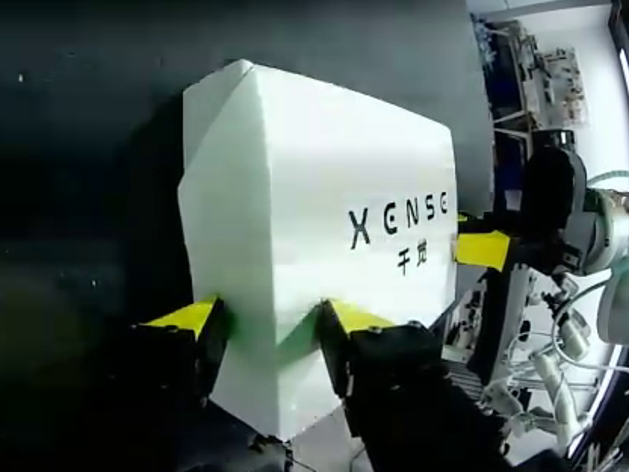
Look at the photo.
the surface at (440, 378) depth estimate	72 mm
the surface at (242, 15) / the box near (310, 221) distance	109 mm
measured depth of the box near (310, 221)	108 mm
